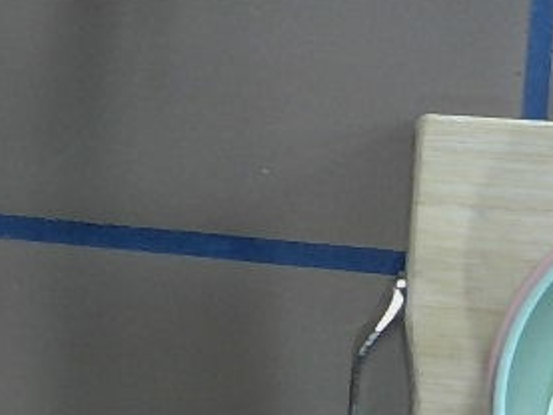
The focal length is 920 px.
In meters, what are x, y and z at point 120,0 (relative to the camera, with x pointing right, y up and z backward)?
(-0.065, 0.086, -0.377)

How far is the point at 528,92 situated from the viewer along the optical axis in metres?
0.370

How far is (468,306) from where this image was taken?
1.174ft

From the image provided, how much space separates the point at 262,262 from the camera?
1.240 ft

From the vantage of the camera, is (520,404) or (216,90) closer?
(520,404)

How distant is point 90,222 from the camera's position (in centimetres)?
38.1

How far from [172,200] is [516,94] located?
14.5cm

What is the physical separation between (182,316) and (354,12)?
5.60 inches

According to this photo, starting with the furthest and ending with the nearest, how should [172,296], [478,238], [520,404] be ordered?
[172,296] > [478,238] > [520,404]

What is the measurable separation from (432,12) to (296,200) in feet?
0.309

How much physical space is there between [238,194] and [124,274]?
57 millimetres

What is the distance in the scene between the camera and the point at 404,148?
37.3 cm

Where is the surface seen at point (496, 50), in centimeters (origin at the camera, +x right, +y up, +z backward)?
(8.9, 6.3, -37.1)

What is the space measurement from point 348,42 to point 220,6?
0.180 feet

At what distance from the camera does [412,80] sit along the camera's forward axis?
0.373 metres

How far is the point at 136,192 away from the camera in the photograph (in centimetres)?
38.0

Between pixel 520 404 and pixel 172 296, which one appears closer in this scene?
pixel 520 404

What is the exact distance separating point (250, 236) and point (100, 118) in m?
0.079

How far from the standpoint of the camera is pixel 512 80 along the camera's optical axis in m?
0.371

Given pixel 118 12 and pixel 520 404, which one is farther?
pixel 118 12

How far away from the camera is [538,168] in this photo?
1.166 feet

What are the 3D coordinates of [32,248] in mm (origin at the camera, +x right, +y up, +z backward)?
(-101, -17, -382)

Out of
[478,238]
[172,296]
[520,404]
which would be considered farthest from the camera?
[172,296]
